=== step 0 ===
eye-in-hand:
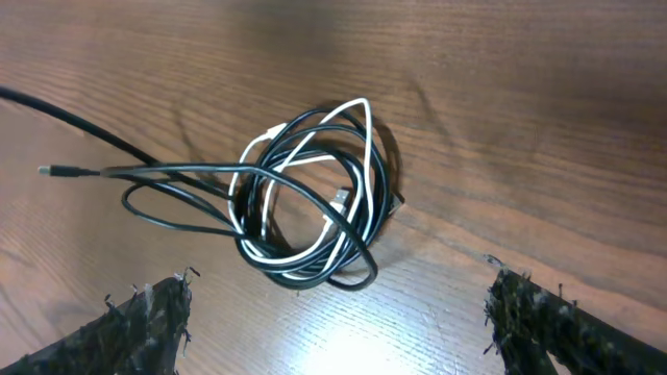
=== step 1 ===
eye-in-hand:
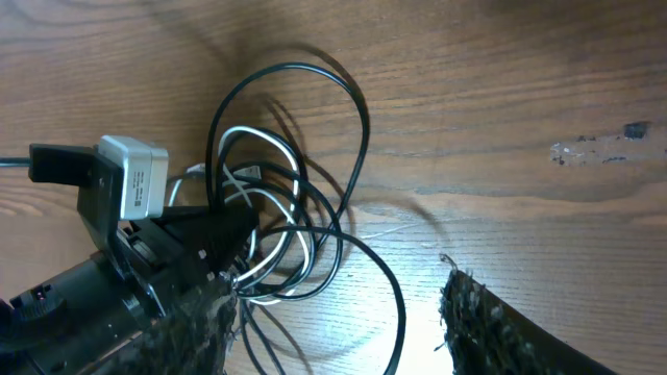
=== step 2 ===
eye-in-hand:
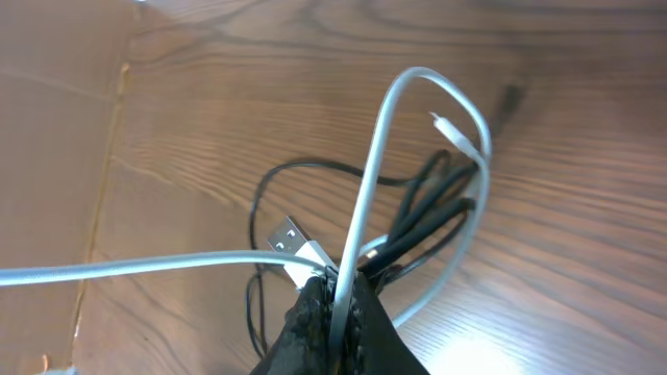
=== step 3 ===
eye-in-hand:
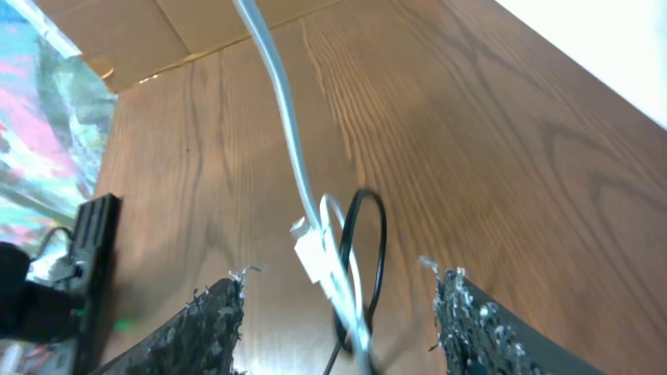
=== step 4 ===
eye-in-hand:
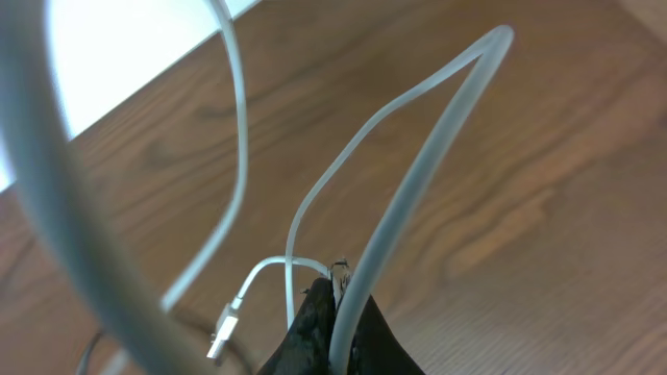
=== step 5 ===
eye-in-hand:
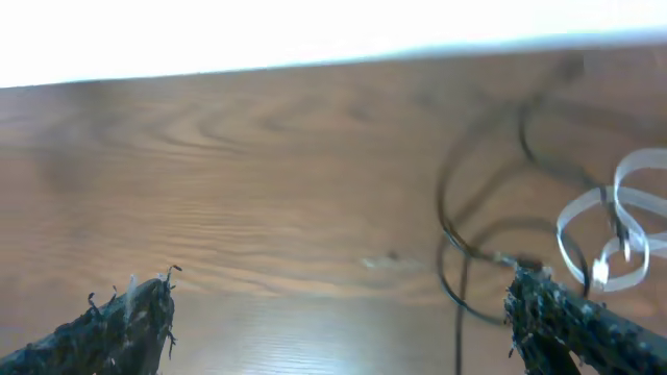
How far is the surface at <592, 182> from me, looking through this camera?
40.8 cm
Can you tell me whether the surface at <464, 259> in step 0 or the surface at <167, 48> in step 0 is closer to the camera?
the surface at <464, 259> in step 0
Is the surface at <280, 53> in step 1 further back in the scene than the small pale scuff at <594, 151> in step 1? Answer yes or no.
yes
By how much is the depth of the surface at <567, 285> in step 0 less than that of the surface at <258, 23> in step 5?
26.4 cm
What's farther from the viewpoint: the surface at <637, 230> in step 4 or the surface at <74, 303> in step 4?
the surface at <74, 303> in step 4
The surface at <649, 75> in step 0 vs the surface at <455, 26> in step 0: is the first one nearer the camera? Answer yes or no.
yes
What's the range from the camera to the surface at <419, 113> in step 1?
23.5 cm
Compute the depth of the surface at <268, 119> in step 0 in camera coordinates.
30.6 cm
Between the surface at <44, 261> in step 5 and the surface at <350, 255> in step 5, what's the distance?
48.0 cm
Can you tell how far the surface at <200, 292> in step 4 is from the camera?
33.5 cm
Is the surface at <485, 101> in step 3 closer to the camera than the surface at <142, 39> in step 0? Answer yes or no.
no
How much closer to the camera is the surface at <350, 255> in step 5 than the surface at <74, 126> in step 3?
41.1 cm
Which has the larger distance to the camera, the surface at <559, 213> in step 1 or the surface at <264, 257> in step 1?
the surface at <264, 257> in step 1
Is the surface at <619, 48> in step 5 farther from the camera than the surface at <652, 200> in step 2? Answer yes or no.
yes
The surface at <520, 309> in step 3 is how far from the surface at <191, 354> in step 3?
33.3 cm
